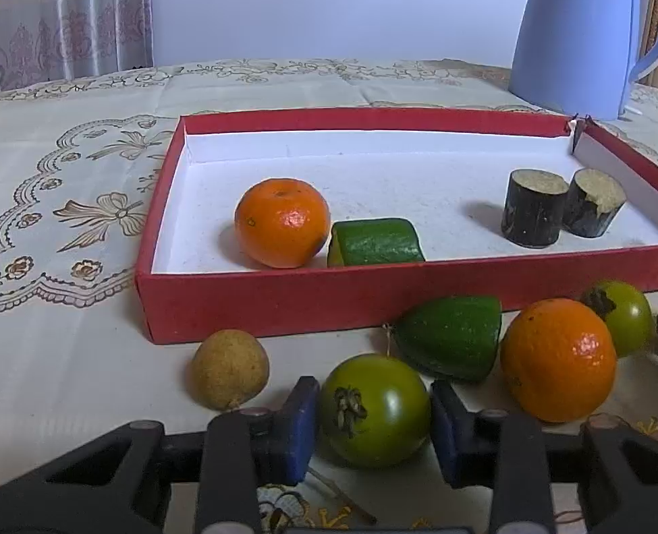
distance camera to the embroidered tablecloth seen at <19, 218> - 27.5 cm.
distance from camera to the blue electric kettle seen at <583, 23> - 47.2 cm.
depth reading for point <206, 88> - 50.7 cm.
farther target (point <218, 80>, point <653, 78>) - Point <653, 78>.
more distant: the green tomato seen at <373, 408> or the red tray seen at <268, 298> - The red tray.
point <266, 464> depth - 9.2 cm.
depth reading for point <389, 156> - 35.3 cm.
